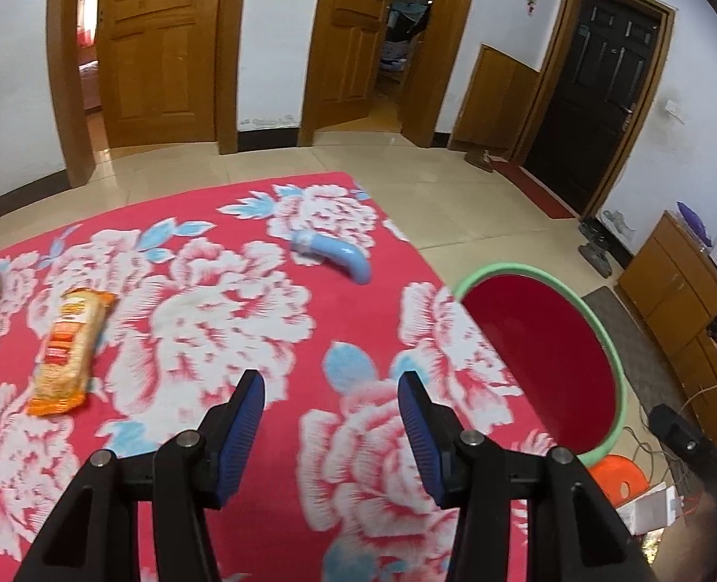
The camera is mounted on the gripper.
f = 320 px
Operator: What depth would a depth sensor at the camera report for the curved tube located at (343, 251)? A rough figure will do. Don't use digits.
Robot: Two hundred forty-seven millimetres.
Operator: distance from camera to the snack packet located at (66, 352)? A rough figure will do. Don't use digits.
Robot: One hundred thirty-four millimetres.
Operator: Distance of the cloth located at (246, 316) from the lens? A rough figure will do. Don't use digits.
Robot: Two hundred twelve millimetres.
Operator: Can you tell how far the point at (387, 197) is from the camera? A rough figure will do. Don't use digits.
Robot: One thousand four hundred sixty millimetres.
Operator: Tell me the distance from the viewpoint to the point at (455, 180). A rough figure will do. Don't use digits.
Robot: One thousand seven hundred eighty-three millimetres.
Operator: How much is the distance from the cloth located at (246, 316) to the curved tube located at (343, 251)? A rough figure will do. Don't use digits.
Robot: Eighty-nine millimetres.
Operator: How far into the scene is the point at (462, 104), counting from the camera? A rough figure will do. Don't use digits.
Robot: One thousand nine hundred four millimetres.
